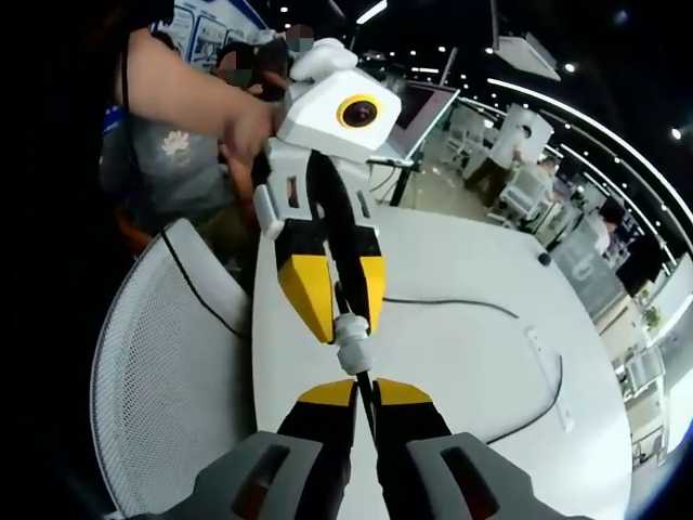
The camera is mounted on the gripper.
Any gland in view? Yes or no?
yes
